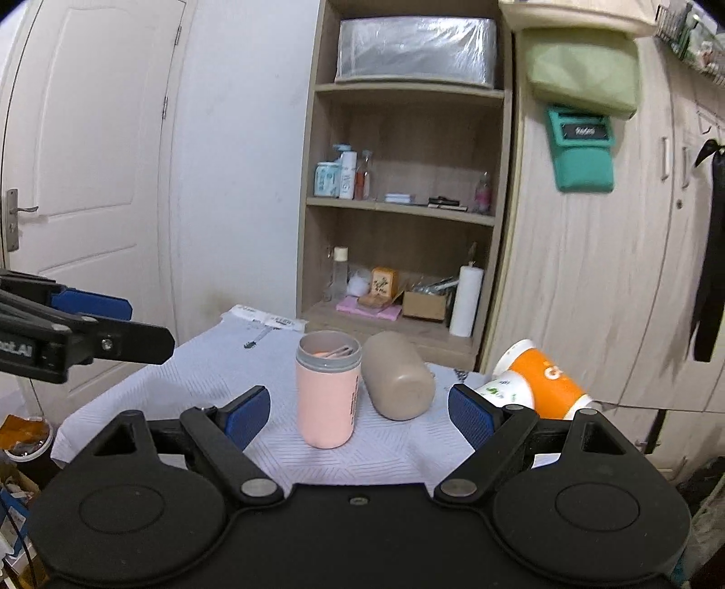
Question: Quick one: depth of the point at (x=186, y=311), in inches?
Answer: 59.8 inches

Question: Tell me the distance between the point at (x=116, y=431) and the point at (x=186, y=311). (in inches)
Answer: 65.1 inches

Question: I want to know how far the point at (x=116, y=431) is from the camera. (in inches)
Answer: 2.7 inches

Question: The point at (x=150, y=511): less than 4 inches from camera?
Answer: yes

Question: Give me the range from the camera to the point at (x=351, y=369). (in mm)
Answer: 298 millimeters

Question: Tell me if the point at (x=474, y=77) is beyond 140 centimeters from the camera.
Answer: no

